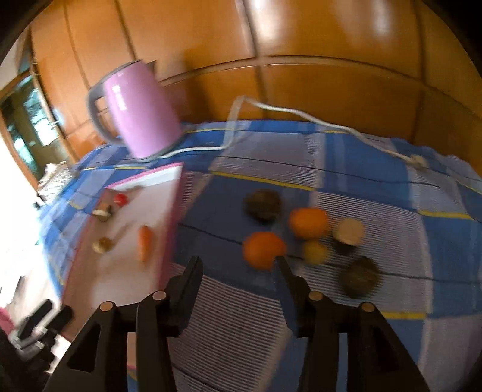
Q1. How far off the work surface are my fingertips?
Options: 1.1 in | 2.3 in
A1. 2.3 in

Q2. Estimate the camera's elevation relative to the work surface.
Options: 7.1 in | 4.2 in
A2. 7.1 in

